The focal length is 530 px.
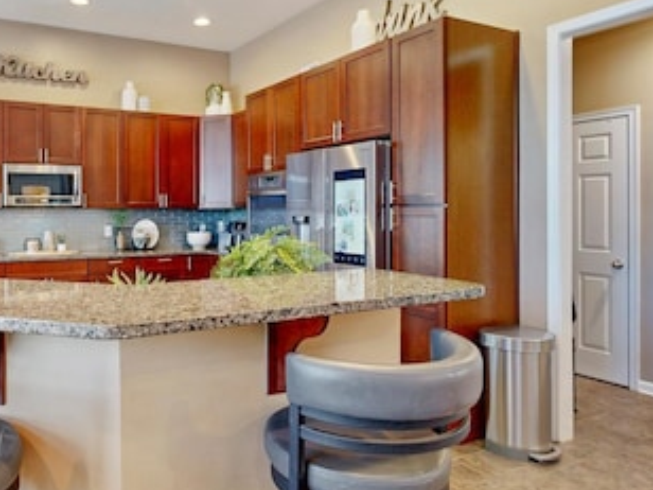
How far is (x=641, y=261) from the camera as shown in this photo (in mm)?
4628

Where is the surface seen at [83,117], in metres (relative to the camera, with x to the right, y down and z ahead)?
(-2.32, -1.22, 4.62)

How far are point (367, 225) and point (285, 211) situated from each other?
1260 mm

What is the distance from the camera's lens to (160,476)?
1342 millimetres

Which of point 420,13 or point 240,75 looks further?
point 240,75

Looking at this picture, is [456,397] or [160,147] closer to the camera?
[456,397]

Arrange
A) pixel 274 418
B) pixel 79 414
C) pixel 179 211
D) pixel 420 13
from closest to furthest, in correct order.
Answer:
pixel 79 414 < pixel 274 418 < pixel 420 13 < pixel 179 211

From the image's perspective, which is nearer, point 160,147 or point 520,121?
point 520,121

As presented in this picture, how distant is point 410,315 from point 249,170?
234cm

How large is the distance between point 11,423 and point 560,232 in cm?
298

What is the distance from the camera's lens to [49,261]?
4250 mm

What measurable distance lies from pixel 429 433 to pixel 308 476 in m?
0.31

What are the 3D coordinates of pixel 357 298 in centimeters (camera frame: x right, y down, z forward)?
(6, 13, 145)

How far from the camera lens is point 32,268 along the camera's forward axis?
4152 millimetres

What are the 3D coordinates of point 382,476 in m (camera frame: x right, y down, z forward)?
(0.10, 0.52, 1.31)

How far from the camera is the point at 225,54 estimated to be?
5.94 metres

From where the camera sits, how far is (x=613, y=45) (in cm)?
463

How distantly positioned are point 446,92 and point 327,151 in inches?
36.7

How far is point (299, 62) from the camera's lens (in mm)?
5012

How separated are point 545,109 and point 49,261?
3827 mm

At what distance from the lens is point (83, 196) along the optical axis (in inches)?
185

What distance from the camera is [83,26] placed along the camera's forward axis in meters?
4.69

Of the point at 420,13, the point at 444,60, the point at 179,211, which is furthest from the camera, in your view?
the point at 179,211
